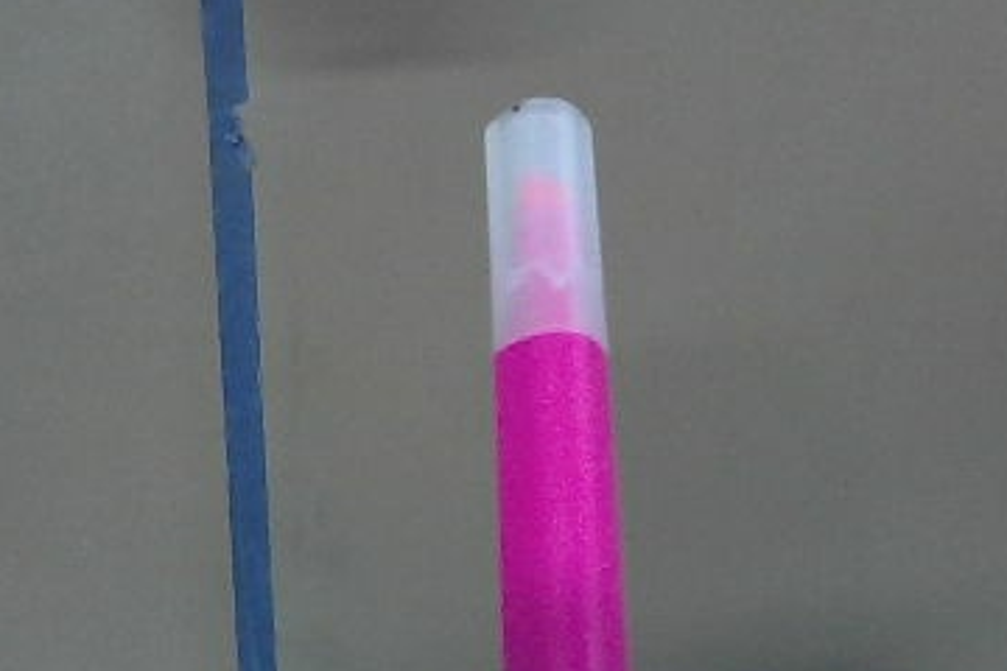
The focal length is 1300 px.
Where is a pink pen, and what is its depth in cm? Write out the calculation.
Position in the image: (552, 367)
Endpoints: (501, 539), (618, 531)
Span in the image = √((618 - 501)² + (539 - 531)²) = 117 px
True span ≈ 1.4 cm
Distance from the camera = focal length · true span / span in the image = 1300 · 1.4 / 117 = 15.6 cm
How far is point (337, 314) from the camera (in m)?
0.332
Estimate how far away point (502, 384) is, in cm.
17.1
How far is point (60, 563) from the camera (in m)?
0.333
